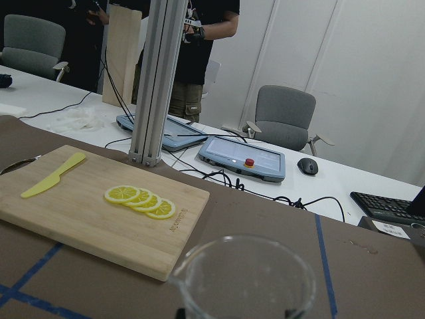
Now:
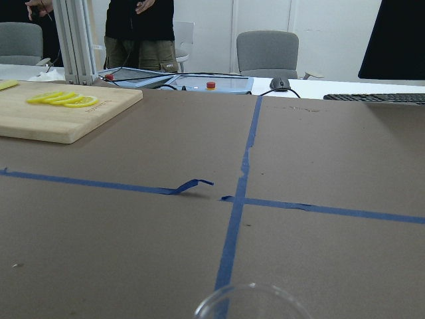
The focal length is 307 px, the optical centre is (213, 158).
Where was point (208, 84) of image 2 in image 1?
[247, 160]
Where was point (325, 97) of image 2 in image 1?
[352, 195]
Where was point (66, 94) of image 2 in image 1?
[146, 198]
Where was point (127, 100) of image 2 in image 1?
[201, 209]
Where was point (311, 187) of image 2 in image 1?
out of view
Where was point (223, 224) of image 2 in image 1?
out of view
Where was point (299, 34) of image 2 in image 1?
[316, 95]
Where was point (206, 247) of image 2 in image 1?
out of view
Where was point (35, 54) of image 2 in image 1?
[53, 54]
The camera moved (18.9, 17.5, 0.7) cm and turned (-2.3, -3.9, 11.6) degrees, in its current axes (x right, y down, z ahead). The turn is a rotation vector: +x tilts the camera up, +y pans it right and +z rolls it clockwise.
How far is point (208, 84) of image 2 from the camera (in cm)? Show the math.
Match in image 1: (247, 160)
Lens distortion: small
Corrected for the turn = (247, 160) rotated by (2.3, 3.9, -11.6) degrees = (267, 139)
Shift in x = 267 - 208 = 59 px
Pixels from centre = 267 - 213 = 54 px
Depth = (focal length * move right - pixels from centre * move ahead) / shift = (307 * 18.9 - 54 * 0.7) / 59 = (5802.3 - 37.8) / 59 = 5764.5 / 59 = 97.7 cm
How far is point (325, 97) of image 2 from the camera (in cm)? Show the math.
Match in image 1: (352, 195)
Lens distortion: small
Corrected for the turn = (352, 195) rotated by (2.3, 3.9, -11.6) degrees = (381, 152)
Shift in x = 381 - 325 = 56 px
Pixels from centre = 381 - 213 = 168 px
Depth = (focal length * move right - pixels from centre * move ahead) / shift = (307 * 18.9 - 168 * 0.7) / 56 = (5802.3 - 117.6) / 56 = 5684.7 / 56 = 101.5 cm
